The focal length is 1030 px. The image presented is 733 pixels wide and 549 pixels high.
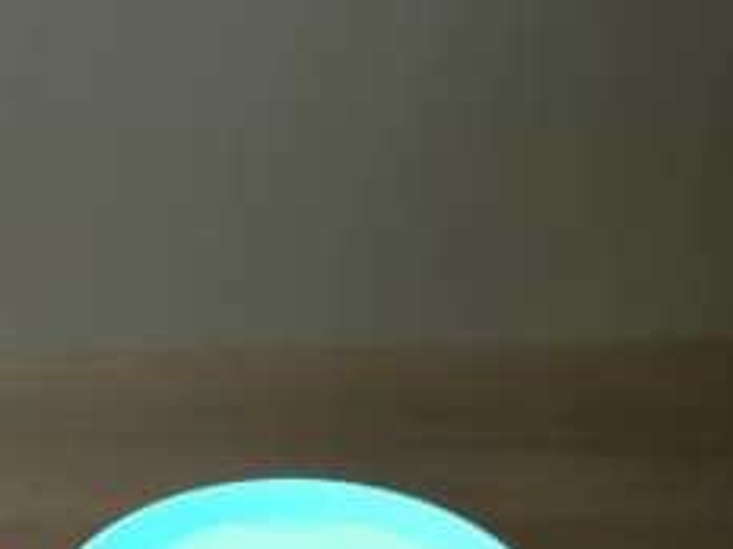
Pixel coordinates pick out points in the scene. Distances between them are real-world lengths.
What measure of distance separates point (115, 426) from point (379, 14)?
26.3cm

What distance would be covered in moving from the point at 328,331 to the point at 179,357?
3.68 inches

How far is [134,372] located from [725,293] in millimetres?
364

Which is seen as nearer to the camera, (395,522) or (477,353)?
(395,522)

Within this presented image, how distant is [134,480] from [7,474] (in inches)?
2.50

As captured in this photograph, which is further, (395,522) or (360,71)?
(360,71)

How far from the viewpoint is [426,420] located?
55.9 centimetres

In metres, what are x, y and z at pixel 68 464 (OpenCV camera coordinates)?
(-0.147, 0.093, 0.488)

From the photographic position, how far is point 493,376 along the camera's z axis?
0.616 m

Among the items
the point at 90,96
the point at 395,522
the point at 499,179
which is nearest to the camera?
the point at 395,522

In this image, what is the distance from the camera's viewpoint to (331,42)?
58.2 cm

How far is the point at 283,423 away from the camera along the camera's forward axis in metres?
0.544

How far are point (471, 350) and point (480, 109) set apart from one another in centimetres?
14.4

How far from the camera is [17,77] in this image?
556mm

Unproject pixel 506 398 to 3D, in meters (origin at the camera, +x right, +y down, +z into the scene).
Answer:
(0.075, 0.070, 0.590)

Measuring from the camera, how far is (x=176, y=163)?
23.15 inches

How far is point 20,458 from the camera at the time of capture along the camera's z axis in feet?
1.613

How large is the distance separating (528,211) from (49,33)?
292mm

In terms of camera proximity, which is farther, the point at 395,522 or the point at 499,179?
the point at 499,179

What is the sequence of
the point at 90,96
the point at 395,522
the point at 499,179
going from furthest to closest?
the point at 499,179 → the point at 90,96 → the point at 395,522

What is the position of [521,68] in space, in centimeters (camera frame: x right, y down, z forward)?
(8.2, -11.2, 60.8)

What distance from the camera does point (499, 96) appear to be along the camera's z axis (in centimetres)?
61.1

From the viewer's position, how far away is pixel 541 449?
53.7 centimetres
